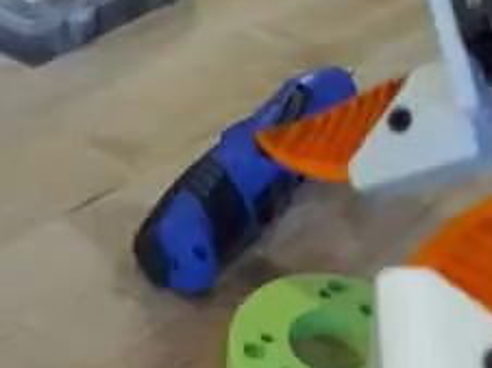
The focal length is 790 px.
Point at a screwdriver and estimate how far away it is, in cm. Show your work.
Location: (231, 190)
Edge pixels: (213, 143), (284, 208)
Apparent size = √((284 - 213)² + (208 - 143)²) = 96 px
Physical size ≈ 5.0 cm
Depth = focal length · physical size / apparent size = 790 · 5.0 / 96 = 41.1 cm
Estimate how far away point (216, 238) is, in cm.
37.0
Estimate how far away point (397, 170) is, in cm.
30.1
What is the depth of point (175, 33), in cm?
59.0
